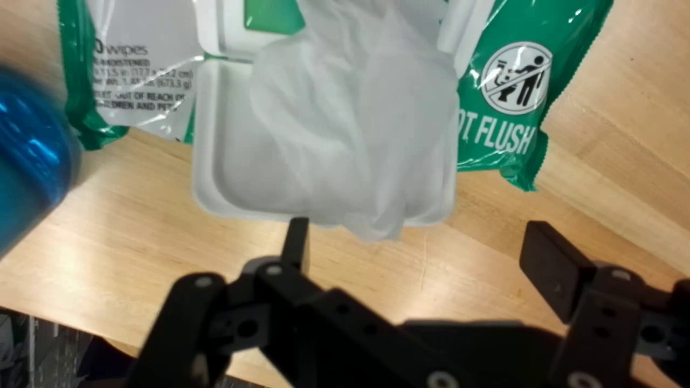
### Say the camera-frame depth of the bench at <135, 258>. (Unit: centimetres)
Maybe 25.9 centimetres.

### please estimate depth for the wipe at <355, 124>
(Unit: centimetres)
It's 14.4 centimetres away.

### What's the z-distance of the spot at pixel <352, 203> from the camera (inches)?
It's roughly 6.1 inches from the lens.

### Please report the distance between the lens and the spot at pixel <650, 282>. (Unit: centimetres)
Looks like 30.9 centimetres.

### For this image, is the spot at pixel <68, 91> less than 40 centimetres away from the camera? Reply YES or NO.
YES.

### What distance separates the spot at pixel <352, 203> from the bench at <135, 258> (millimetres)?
Just about 180 millimetres.

